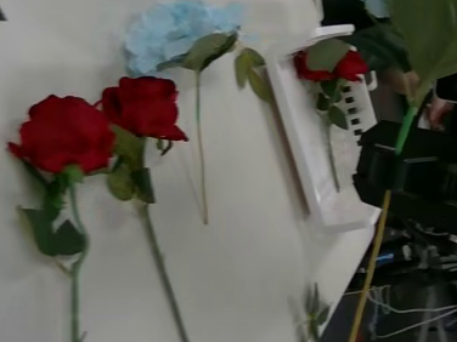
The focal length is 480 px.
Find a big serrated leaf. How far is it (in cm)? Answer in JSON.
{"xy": [449, 0], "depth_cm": 24.3}
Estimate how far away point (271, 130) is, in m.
0.848
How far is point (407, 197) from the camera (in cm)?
34.5
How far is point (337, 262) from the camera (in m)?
0.988
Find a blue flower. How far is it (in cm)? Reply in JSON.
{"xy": [157, 35], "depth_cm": 54.0}
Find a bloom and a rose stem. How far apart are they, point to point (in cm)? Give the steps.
Bloom: pixel (51, 132), depth ~ 37.7 cm
Rose stem: pixel (145, 211), depth ~ 52.4 cm
Offset in the image plane ~ 9.3 cm
Depth offset = 52.4 - 37.7 = 14.7 cm
Straight-line distance = sqrt(offset in the image plane**2 + depth offset**2) = sqrt(9.3**2 + 14.7**2) = 17.4 cm
